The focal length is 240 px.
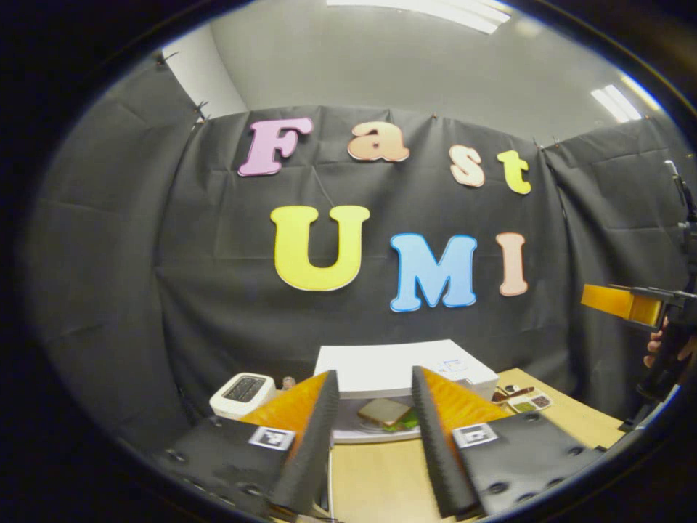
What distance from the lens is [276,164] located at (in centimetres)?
85.6

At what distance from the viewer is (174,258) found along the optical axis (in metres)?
0.707

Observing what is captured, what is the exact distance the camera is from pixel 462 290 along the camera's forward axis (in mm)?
818

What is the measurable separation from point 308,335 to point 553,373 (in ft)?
3.912

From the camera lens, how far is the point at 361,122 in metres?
0.908

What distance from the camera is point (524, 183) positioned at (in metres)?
0.887

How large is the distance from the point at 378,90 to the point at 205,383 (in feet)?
9.820

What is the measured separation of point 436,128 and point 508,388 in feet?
4.443

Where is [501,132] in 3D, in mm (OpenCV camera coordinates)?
(857, -870, 929)

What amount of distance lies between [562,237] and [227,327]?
1.581 m

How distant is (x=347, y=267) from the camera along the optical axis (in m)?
0.795

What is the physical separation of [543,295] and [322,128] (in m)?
1.360

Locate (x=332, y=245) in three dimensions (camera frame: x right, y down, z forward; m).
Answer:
(-0.058, -0.065, 0.814)

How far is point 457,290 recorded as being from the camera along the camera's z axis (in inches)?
32.19

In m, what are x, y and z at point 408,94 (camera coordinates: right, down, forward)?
(0.565, -2.018, 1.792)

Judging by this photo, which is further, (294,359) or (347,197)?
(347,197)

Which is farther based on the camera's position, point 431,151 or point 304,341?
point 431,151

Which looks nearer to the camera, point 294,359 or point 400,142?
point 294,359

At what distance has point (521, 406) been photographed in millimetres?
457

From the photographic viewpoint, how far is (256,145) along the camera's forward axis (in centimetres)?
86.2

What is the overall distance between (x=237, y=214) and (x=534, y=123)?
10.144ft
